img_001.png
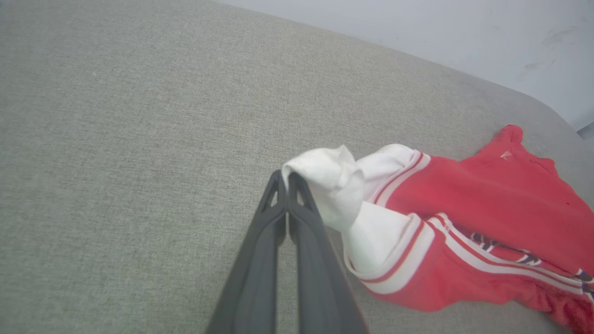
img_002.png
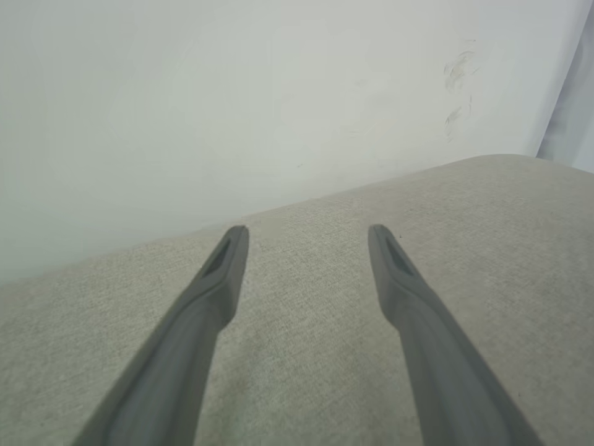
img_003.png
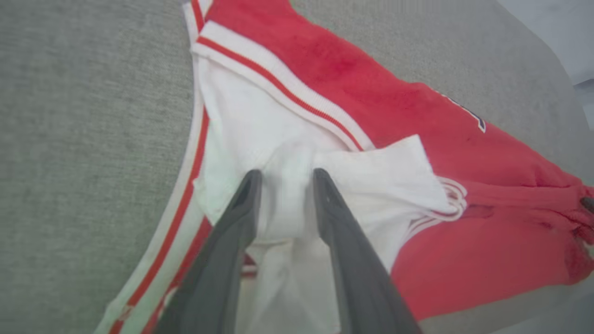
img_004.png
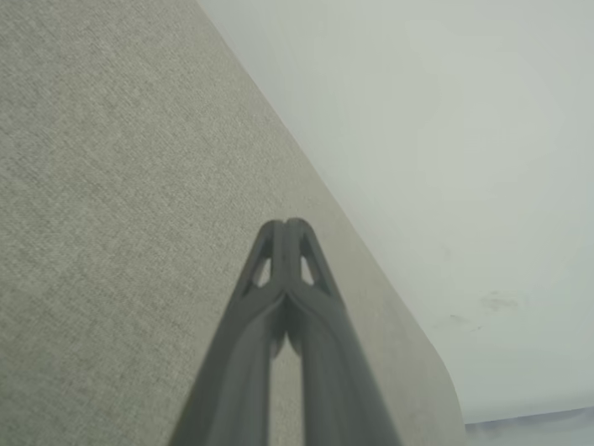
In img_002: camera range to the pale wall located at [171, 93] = 34.8 cm
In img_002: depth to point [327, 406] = 12.8 cm
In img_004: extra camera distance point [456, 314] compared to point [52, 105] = 69.4 cm
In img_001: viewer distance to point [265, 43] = 31.7 cm
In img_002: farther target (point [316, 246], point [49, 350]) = Point [316, 246]
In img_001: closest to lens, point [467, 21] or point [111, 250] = Point [111, 250]
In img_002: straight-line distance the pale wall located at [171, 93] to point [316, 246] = 25.5 cm
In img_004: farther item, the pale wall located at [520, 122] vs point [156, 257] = The pale wall located at [520, 122]
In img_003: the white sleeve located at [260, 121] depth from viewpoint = 12.0 cm
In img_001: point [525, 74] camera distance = 64.7 cm
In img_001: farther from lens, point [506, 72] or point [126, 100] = Point [506, 72]
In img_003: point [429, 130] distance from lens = 16.3 cm
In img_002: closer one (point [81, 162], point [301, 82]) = Point [81, 162]
